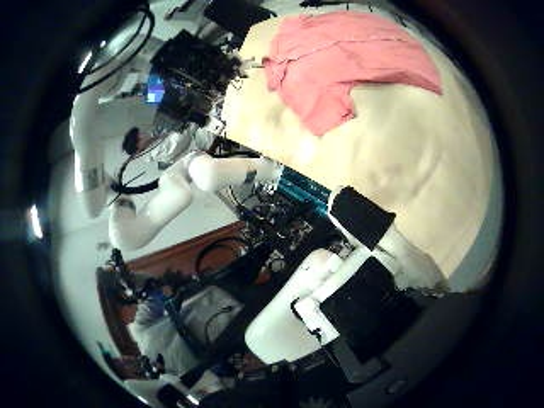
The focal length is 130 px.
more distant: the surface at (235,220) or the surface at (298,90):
the surface at (235,220)
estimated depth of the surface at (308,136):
363 millimetres
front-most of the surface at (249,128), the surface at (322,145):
the surface at (322,145)
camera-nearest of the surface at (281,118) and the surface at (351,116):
the surface at (351,116)
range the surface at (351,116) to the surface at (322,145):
118 millimetres
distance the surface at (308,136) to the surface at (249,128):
290 millimetres
